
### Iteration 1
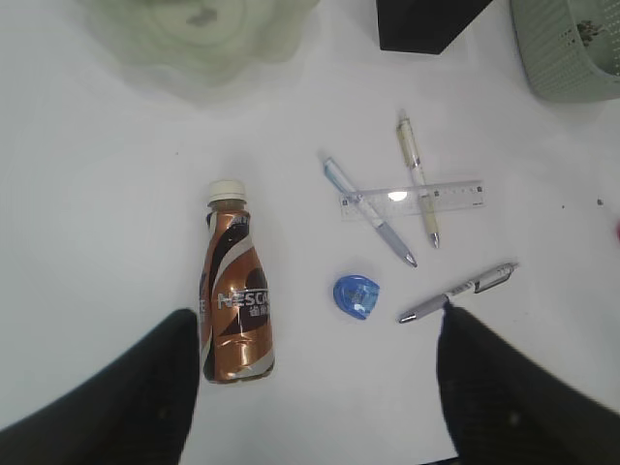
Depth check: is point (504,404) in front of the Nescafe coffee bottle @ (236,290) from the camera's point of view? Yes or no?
Yes
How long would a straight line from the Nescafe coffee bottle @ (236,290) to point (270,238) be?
Close to 0.082 m.
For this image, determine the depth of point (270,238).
About 0.446 m.

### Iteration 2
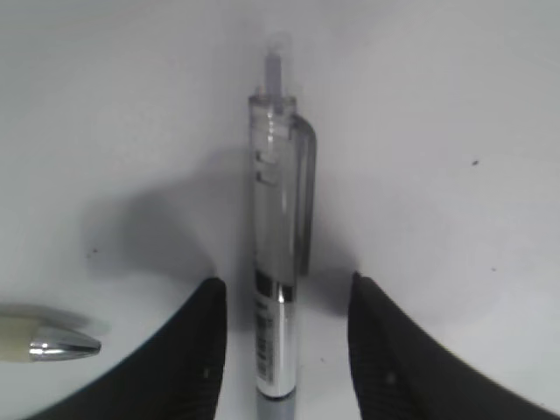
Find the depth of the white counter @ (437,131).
It's 0.104 m away.
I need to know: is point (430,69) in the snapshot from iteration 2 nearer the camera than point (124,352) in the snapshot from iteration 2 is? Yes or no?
Yes
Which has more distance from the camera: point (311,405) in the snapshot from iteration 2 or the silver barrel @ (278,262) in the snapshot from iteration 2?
Point (311,405) in the snapshot from iteration 2 is the farther one.
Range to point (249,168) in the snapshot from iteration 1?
0.453 m, roughly.
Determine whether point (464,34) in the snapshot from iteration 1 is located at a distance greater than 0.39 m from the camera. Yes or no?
Yes
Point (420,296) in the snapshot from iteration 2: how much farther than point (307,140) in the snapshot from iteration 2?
Looks like 0.022 m.
